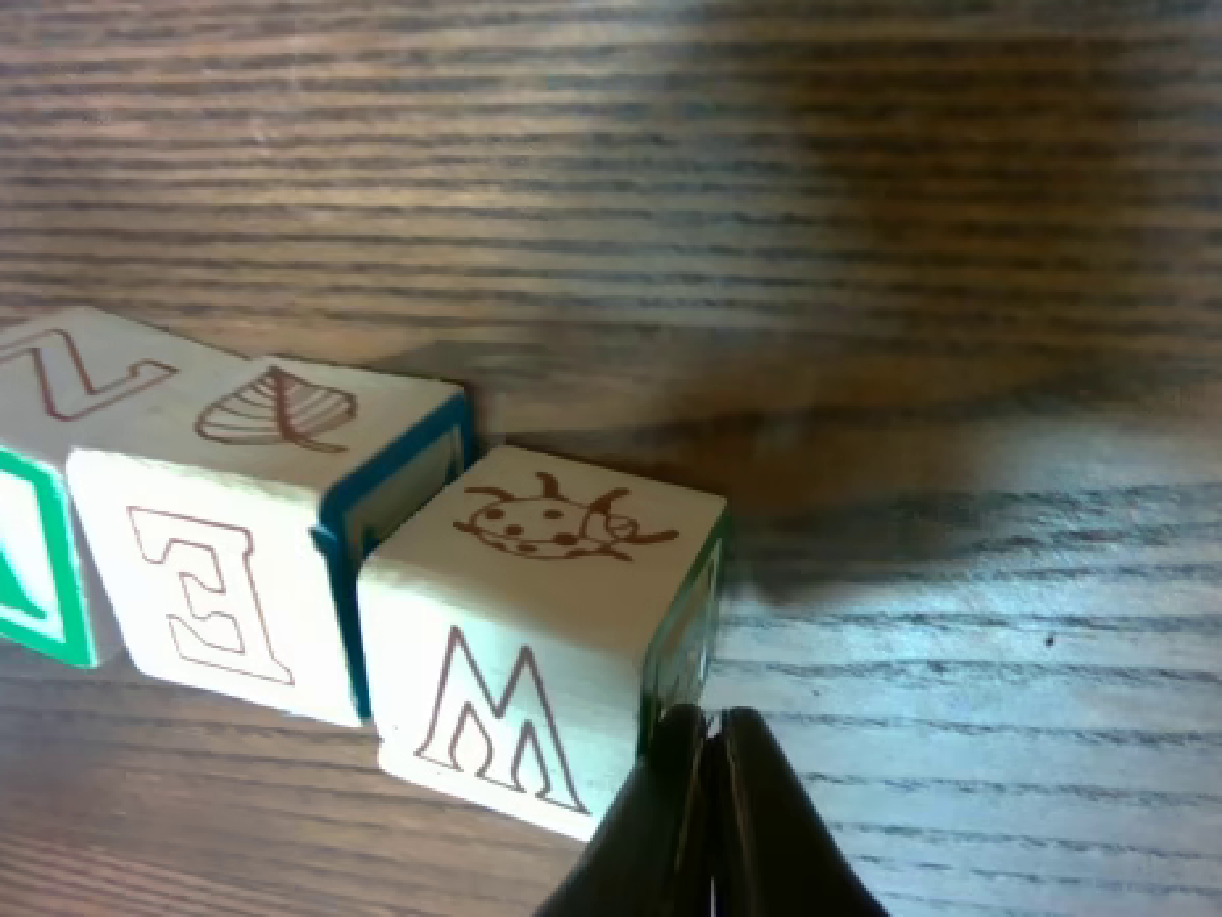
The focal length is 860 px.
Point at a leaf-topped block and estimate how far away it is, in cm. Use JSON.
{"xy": [246, 494], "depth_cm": 8.2}
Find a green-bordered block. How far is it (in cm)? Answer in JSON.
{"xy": [27, 391], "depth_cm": 9.7}
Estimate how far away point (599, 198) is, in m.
0.092
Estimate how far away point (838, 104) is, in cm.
8.2
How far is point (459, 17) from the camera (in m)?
0.087
